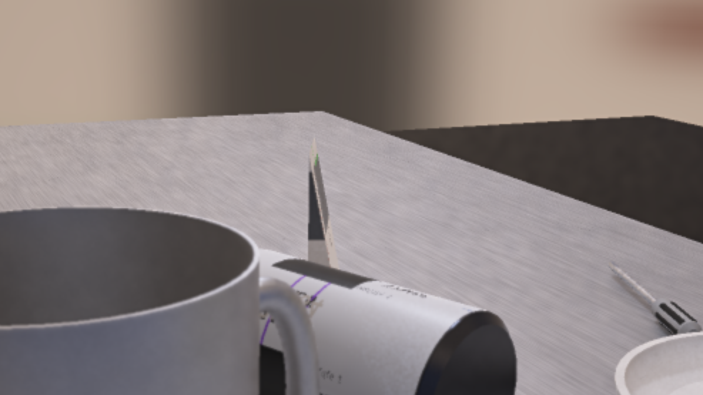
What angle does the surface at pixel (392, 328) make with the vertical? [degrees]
56
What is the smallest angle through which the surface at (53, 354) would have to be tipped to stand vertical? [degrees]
0
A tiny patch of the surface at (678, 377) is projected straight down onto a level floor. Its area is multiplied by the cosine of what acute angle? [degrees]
27
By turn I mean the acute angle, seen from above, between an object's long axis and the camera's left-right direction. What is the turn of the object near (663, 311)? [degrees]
84
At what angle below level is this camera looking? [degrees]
13
